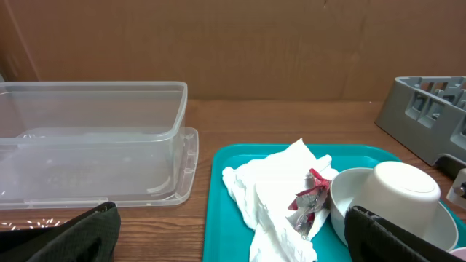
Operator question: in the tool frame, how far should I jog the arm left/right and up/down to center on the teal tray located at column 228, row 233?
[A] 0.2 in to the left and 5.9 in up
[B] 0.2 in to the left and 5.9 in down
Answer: [B]
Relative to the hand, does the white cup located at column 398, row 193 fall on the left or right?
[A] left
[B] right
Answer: [B]
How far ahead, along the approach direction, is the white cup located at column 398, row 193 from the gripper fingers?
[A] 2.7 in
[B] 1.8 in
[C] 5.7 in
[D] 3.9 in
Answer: [D]
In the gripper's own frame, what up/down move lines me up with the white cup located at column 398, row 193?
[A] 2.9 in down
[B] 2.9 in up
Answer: [A]
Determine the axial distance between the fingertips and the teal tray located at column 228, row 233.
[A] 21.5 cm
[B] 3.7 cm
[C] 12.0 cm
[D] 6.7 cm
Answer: [C]
